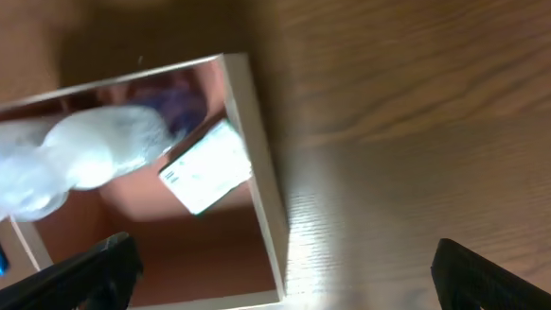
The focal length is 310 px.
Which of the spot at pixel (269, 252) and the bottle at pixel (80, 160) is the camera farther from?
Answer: Probably the spot at pixel (269, 252).
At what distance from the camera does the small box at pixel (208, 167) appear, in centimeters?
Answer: Looks like 27.1 centimeters.
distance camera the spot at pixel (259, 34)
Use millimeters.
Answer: It's about 262 millimeters away.
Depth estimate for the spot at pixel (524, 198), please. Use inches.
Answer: 11.5 inches.
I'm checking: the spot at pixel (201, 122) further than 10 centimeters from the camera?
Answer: Yes
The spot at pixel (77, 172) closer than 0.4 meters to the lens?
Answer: Yes
